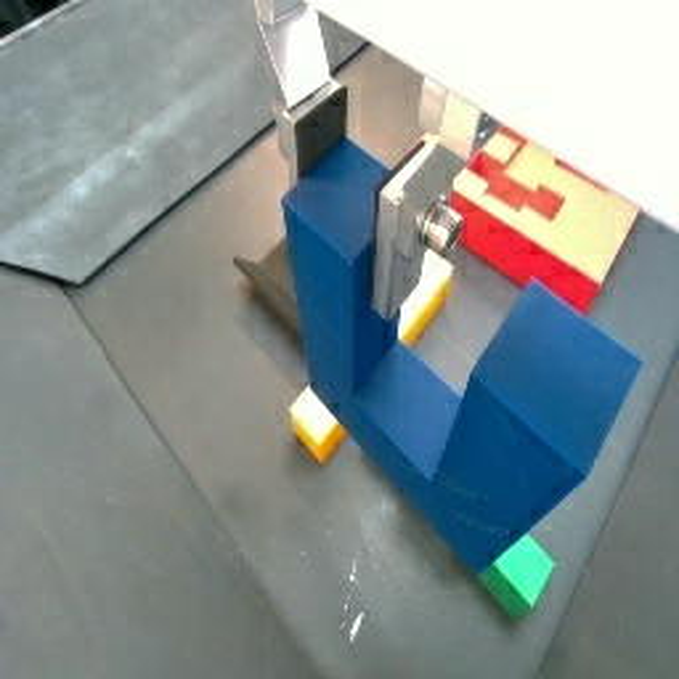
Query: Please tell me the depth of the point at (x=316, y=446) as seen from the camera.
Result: around 36.5 cm
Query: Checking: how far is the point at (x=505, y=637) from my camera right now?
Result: around 32.0 cm
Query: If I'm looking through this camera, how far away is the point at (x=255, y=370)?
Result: around 43.8 cm
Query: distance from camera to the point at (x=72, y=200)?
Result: around 49.6 cm
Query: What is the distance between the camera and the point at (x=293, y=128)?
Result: around 12.5 cm
